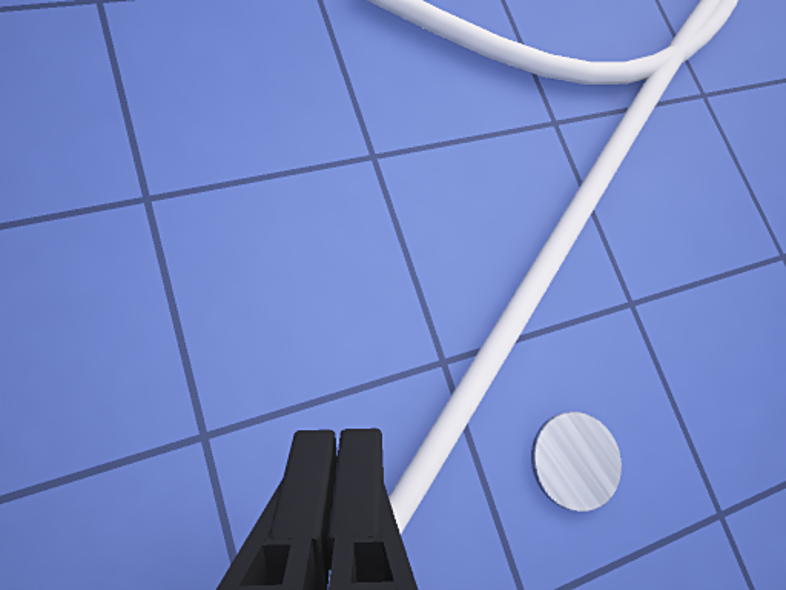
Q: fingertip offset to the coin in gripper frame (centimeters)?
5.0 right, 2.2 down and 2.4 forward
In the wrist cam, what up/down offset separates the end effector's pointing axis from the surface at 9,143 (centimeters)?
4.5 up
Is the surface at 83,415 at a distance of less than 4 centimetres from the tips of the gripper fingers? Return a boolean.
false
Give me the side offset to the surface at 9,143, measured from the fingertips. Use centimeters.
7.3 left
